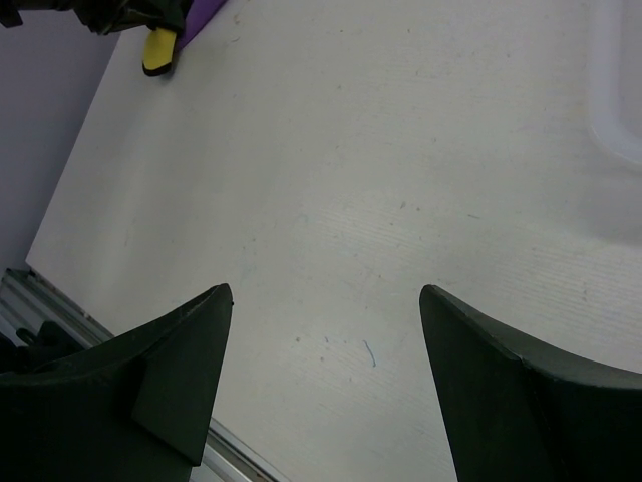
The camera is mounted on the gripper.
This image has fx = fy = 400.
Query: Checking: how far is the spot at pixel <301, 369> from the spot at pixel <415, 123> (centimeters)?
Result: around 25.4 centimetres
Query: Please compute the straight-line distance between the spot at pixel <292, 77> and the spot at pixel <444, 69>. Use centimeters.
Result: around 18.3 centimetres
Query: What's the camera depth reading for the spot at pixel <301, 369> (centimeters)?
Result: around 36.9 centimetres
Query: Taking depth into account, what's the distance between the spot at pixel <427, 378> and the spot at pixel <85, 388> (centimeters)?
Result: around 28.8 centimetres
